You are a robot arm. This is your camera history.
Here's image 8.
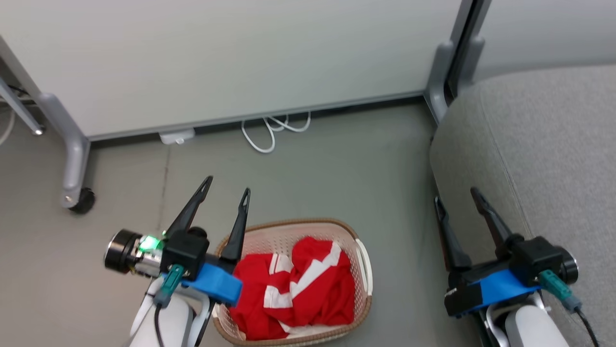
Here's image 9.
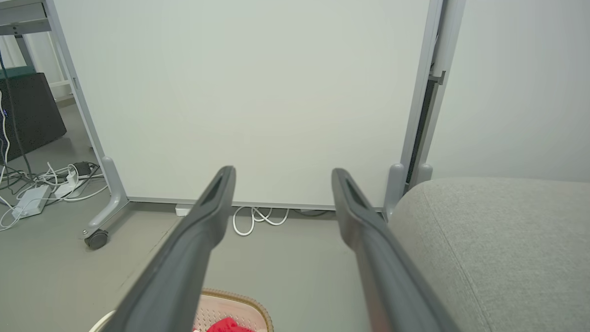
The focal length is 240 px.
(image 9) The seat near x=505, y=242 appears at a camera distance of 293mm.
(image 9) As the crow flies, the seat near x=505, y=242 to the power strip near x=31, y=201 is 1515mm.
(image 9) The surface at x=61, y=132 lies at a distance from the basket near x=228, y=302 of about 2232mm.
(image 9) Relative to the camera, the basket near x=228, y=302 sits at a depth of 454mm.
